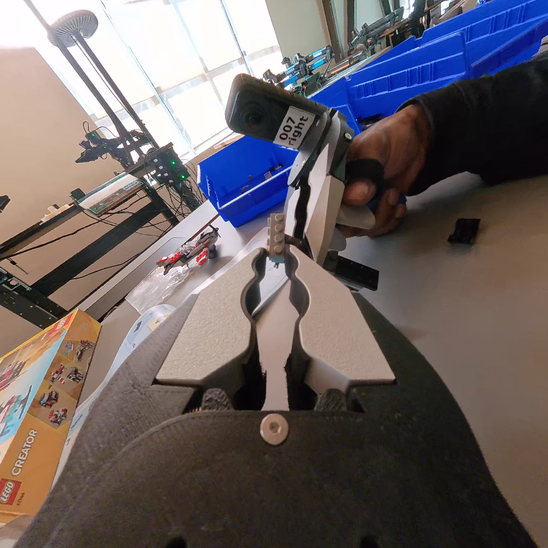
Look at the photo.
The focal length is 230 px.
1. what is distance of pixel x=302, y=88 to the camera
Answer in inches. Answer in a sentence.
From the viewpoint of this photo, pixel x=302, y=88 is 81in away.
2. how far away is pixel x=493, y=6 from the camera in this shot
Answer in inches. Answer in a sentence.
Pixel x=493, y=6 has a depth from the camera of 18in.
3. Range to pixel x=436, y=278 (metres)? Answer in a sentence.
Seen from the camera, pixel x=436, y=278 lies at a depth of 0.19m.
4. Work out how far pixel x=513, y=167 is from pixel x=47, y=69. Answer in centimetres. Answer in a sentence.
Taking depth into account, pixel x=513, y=167 and pixel x=47, y=69 are 301cm apart.
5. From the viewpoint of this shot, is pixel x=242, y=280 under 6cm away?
No.
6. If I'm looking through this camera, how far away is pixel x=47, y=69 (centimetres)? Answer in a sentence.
Pixel x=47, y=69 has a depth from the camera of 183cm.
